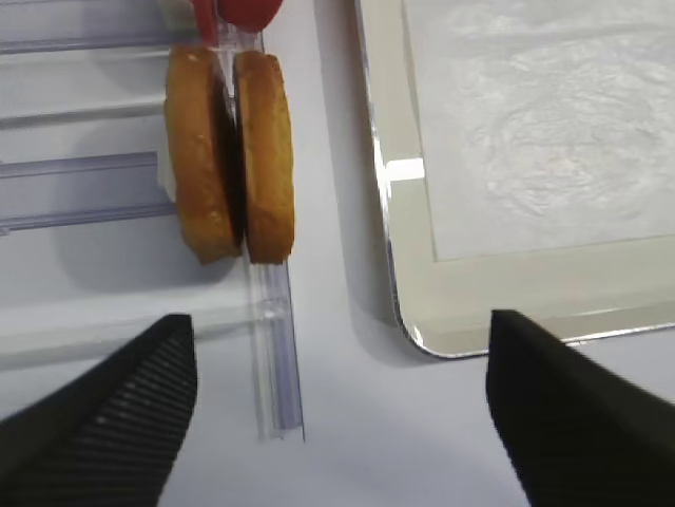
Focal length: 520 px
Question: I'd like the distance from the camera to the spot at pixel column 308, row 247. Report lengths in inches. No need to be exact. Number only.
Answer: 12

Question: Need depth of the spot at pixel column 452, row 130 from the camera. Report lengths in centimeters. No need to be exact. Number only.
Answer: 31

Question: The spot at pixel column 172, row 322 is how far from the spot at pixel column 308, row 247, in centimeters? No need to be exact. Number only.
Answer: 19

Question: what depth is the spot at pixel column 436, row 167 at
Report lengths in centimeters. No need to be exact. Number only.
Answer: 31

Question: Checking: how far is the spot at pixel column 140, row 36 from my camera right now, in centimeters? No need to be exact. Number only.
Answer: 30

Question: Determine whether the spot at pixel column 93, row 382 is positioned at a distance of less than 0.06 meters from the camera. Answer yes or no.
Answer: No

